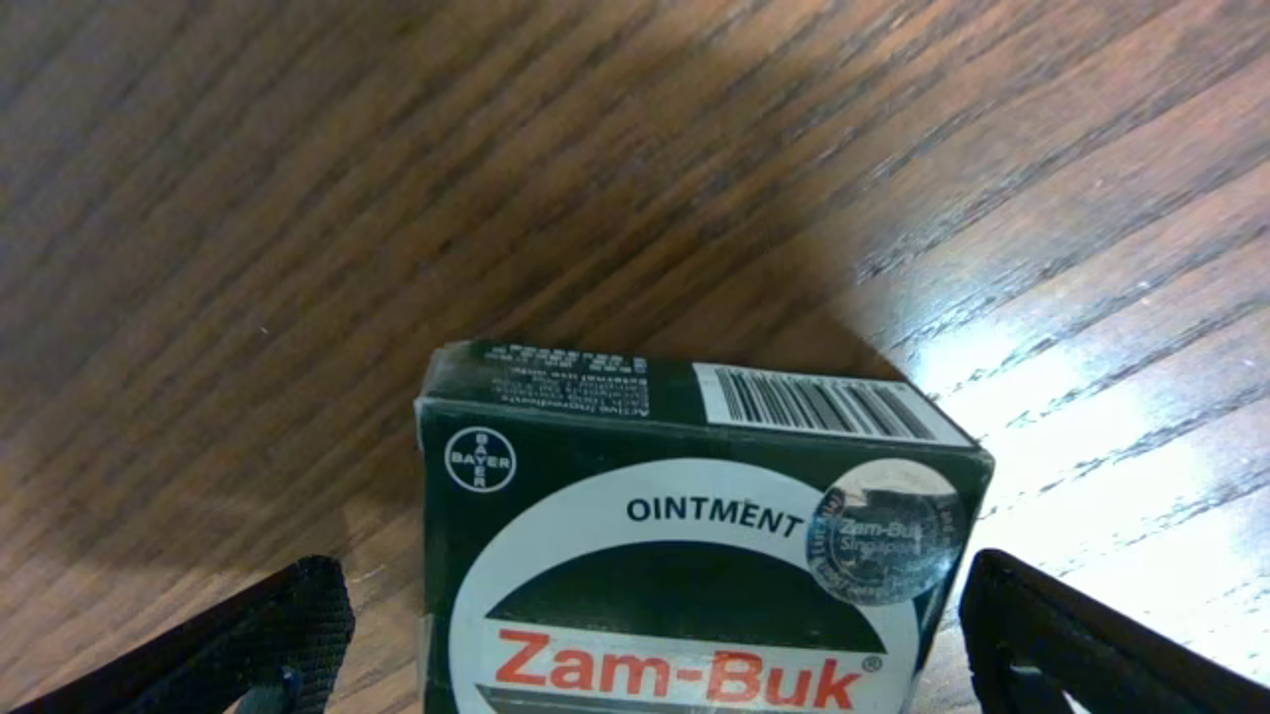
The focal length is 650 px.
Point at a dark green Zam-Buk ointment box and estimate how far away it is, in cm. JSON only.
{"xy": [699, 518], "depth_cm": 7.0}
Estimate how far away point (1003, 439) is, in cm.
9.6
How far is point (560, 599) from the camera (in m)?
0.074
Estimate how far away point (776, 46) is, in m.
0.079
